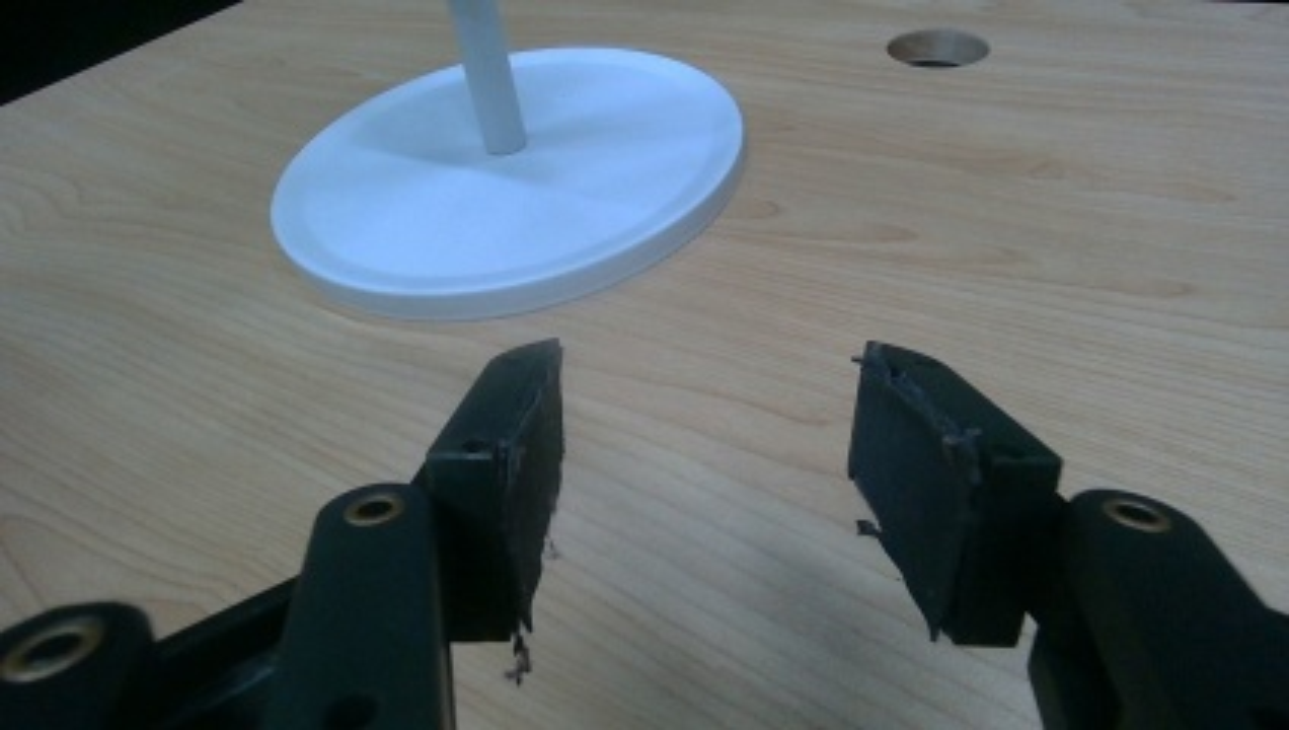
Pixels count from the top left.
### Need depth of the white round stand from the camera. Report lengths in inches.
10.7 inches

